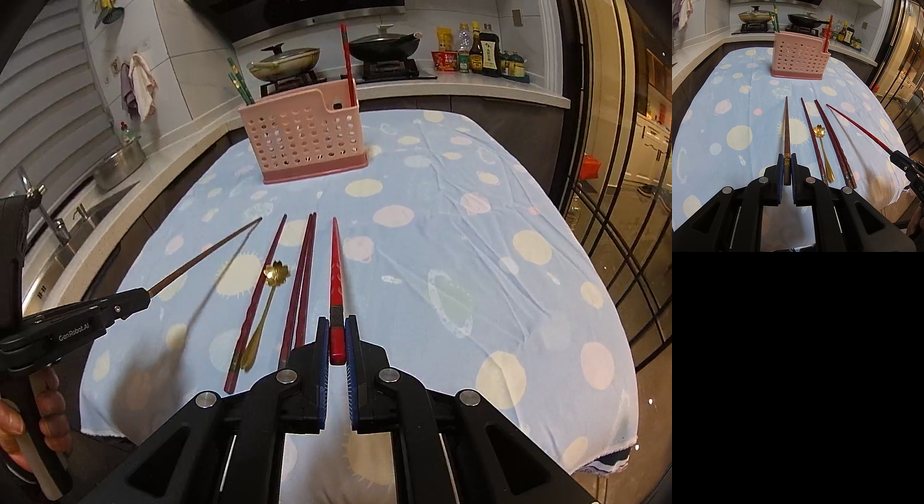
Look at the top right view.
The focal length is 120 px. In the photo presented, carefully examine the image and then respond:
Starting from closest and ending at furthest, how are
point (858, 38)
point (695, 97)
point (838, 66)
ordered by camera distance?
1. point (695, 97)
2. point (838, 66)
3. point (858, 38)

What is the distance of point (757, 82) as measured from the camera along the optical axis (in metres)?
0.316

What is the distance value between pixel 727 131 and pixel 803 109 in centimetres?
17.7

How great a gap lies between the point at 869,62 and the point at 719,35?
1319 millimetres

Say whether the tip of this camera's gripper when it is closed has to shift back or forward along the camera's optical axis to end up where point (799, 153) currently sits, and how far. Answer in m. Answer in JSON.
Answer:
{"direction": "forward", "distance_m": 0.082}

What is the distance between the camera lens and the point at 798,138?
0.760 ft

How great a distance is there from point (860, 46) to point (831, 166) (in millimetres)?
1355

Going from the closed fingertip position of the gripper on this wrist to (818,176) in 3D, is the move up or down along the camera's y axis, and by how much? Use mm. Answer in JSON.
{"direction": "down", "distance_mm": 52}

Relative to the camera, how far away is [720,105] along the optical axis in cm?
23.6

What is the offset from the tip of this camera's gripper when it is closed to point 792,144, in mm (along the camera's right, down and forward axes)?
(2, 0, 90)

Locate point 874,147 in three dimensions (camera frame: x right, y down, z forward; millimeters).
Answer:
(204, 56, 263)

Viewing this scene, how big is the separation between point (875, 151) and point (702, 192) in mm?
379

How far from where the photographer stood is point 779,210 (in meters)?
0.143

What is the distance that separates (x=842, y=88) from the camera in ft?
1.323

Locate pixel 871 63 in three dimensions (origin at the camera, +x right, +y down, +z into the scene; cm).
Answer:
(71.5, -58.4, 86.0)

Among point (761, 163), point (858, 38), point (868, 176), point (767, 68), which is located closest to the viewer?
point (761, 163)

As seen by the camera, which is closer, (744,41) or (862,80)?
(744,41)

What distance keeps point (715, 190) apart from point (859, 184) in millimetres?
257

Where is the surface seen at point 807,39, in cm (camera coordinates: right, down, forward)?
(3.2, -24.1, 26.7)

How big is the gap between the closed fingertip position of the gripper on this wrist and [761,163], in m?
0.076

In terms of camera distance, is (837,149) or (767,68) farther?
(767,68)

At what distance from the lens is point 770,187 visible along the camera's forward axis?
0.070m

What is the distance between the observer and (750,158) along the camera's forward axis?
0.183 metres

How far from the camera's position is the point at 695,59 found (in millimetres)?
275

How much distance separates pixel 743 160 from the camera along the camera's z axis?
178 mm

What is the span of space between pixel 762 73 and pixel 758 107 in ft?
0.539

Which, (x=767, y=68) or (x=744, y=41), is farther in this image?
(x=744, y=41)
